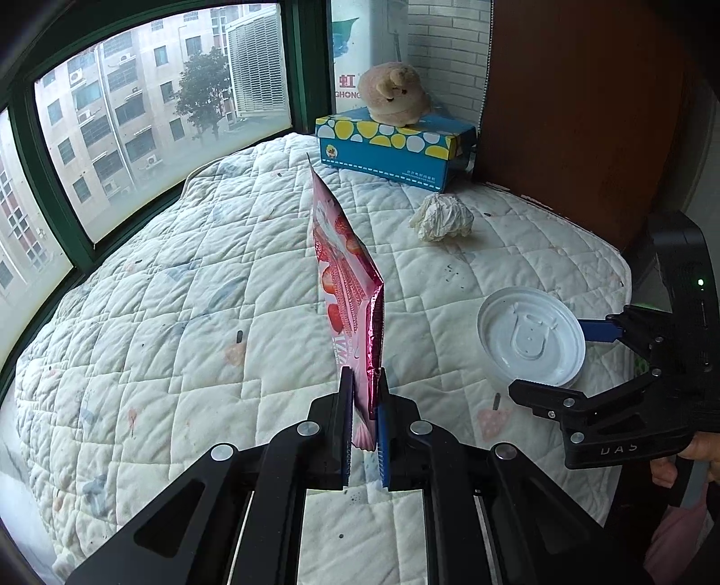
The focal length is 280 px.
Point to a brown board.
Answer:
[584, 113]

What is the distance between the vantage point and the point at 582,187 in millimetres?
288

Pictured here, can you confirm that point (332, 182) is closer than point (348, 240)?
No

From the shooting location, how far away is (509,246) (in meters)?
0.289

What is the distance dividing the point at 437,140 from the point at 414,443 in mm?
349

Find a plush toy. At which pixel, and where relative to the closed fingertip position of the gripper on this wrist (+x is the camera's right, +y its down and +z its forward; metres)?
[393,95], offset (0.041, -0.288, 0.129)

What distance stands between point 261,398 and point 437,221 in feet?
0.744

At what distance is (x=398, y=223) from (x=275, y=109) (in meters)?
0.514

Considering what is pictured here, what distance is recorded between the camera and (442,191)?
0.356 metres

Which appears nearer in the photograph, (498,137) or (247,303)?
(247,303)

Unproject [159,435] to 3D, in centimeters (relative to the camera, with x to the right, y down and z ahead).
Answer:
(-16.5, 10.6, 16.6)

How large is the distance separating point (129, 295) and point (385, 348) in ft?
1.065

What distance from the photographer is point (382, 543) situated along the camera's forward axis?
125 millimetres

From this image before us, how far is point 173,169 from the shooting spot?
415 mm

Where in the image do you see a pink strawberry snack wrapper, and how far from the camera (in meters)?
(342, 270), 0.112 meters

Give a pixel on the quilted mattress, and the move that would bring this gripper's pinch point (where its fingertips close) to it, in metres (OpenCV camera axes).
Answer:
[180, 293], offset (-0.201, -0.049, 0.134)

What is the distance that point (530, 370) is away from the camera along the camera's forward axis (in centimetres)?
16.6

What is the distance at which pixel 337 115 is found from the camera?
38.1 cm

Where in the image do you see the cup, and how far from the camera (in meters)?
[530,338], 0.180 meters

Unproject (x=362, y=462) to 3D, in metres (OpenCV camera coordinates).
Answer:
(0.002, 0.103, 0.162)

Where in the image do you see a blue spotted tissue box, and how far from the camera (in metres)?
(386, 149), 0.348 metres

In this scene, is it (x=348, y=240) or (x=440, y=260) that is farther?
(x=440, y=260)

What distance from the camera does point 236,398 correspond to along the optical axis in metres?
0.191
